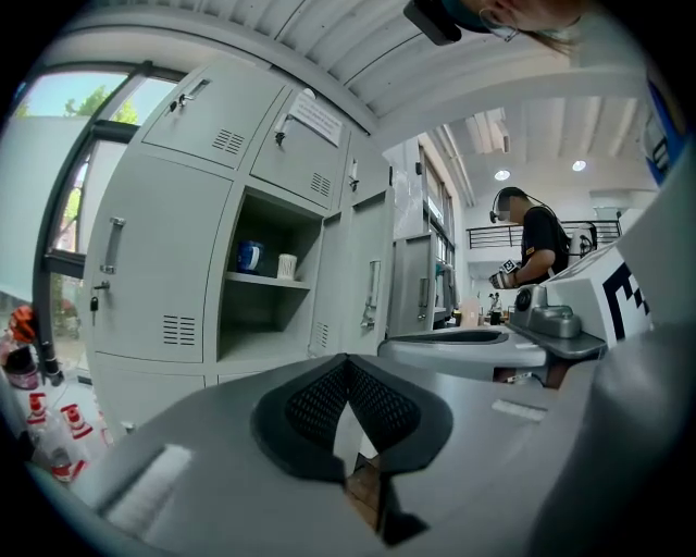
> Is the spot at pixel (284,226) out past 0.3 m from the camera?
Yep.
